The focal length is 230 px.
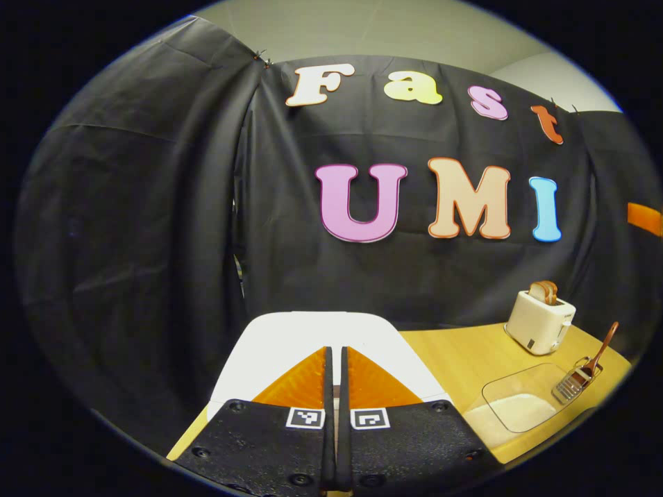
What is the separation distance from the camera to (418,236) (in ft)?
2.176

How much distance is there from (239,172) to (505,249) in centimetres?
99.6

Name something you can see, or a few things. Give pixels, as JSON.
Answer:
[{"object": "wooden spoon", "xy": [600, 349]}, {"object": "white rice cooker", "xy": [305, 335]}, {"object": "chopstick holder", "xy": [572, 384]}, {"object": "rice tray", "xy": [520, 405]}]

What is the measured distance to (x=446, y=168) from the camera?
23.76 inches

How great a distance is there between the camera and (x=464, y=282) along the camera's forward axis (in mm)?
671

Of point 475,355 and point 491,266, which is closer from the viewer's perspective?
point 475,355

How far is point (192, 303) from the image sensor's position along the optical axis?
564 millimetres

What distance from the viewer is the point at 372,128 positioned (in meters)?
0.660

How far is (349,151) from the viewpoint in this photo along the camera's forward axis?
69.1 cm

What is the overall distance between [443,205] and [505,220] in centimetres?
25.7

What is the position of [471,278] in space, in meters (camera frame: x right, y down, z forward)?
(0.492, 0.120, 0.662)

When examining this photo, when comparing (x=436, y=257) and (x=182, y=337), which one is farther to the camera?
(x=436, y=257)

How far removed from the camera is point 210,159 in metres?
0.583

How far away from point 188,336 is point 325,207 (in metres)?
0.654

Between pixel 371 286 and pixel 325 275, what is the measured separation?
0.157 m

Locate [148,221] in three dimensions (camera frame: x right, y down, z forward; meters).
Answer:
(-0.435, -0.073, 0.390)

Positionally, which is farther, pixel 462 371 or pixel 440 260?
pixel 440 260

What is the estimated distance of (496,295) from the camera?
2.065ft
